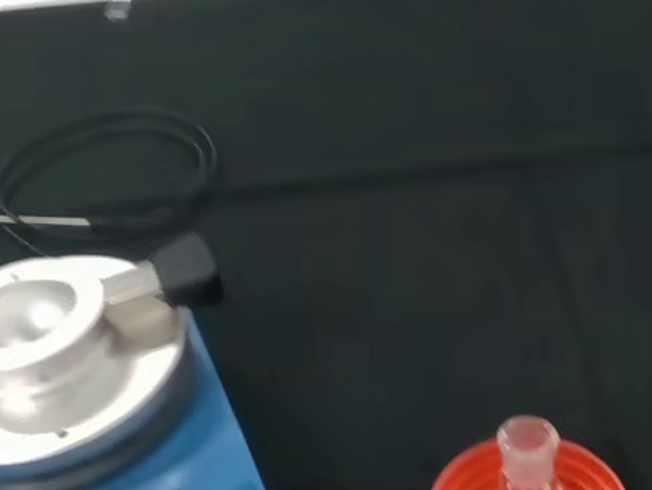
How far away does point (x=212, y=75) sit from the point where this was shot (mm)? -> ~875mm
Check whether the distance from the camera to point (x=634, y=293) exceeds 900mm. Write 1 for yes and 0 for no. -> 0
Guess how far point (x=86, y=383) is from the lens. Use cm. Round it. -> ~49cm
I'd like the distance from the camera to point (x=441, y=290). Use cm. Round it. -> ~65cm
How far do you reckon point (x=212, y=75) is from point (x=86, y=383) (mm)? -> ~439mm
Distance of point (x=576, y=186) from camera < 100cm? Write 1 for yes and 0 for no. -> 1
